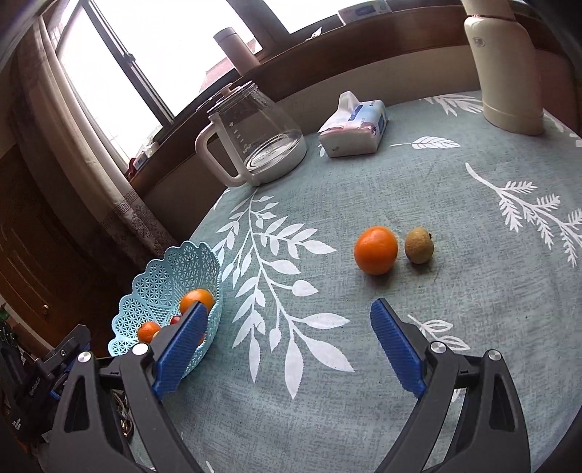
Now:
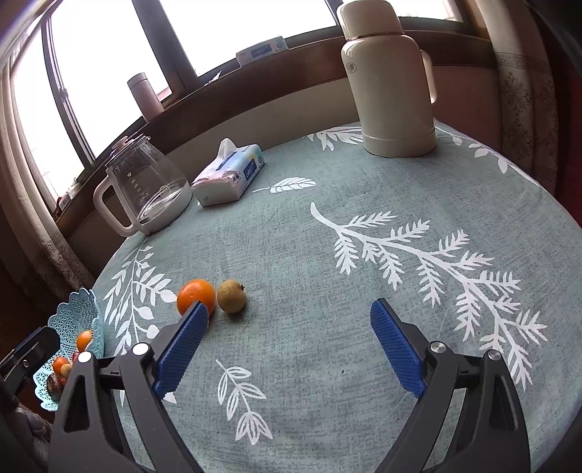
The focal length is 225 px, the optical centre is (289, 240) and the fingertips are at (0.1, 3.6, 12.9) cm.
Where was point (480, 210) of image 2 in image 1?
out of view
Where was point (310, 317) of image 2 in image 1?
[497, 268]
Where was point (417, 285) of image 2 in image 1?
[562, 248]
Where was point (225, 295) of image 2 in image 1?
[422, 242]
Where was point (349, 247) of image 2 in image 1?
[512, 208]
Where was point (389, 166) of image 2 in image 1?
[517, 140]
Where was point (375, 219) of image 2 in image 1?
[523, 187]
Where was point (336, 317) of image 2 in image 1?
[516, 269]
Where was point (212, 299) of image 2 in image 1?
[396, 250]
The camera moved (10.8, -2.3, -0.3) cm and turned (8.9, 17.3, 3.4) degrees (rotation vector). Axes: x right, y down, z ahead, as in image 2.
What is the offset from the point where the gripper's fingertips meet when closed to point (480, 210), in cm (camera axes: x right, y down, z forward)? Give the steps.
In image 1: out of view, so can't triangulate
Depth by eye ~ 16.0 cm
Right of the camera ~ 18.9 cm
Down from the camera ~ -2.9 cm
From the fingertips = (right, down, depth) - fingertips = (18.9, -2.9, 16.0) - (0.1, 3.6, 12.9) = (18.8, -6.5, 3.1) cm
Would closing now pinch that exact spot? no
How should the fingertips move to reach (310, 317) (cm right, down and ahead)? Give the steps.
In image 1: (497, 268)
Lens distortion: too large to triangulate
Depth by eye ~ 16.1 cm
Right of the camera ~ 1.6 cm
Down from the camera ~ 5.8 cm
From the fingertips = (right, down, depth) - fingertips = (1.6, 5.8, 16.1) - (0.1, 3.6, 12.9) = (1.5, 2.2, 3.2) cm
Would closing now pinch that exact spot? no
